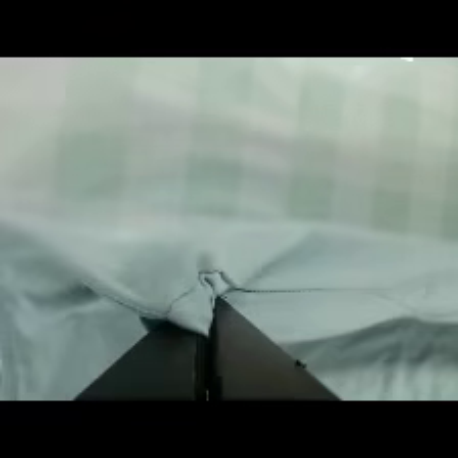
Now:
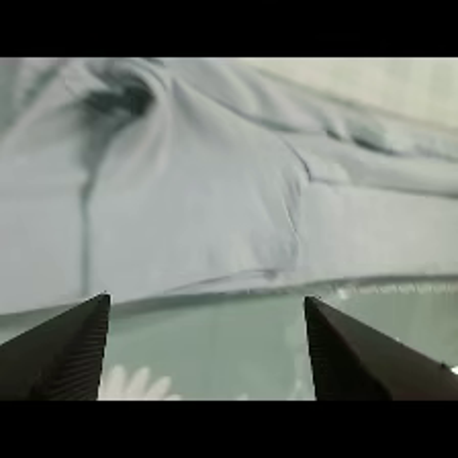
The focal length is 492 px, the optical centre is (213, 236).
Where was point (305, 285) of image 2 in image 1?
out of view
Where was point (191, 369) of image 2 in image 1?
out of view
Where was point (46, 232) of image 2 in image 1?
out of view
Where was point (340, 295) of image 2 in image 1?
out of view
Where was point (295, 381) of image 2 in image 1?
out of view
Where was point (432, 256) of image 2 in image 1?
out of view
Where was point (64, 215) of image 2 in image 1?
out of view
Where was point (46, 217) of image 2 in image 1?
out of view
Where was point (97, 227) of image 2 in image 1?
out of view
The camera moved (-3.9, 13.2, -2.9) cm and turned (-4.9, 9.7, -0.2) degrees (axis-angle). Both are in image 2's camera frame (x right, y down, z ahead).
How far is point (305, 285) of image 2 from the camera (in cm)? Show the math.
Same point in image 1: out of view, so can't triangulate
Depth by eye ≈ 43.7 cm
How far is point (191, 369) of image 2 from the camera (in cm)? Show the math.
Same point in image 1: out of view, so can't triangulate
Depth by eye ≈ 37.2 cm
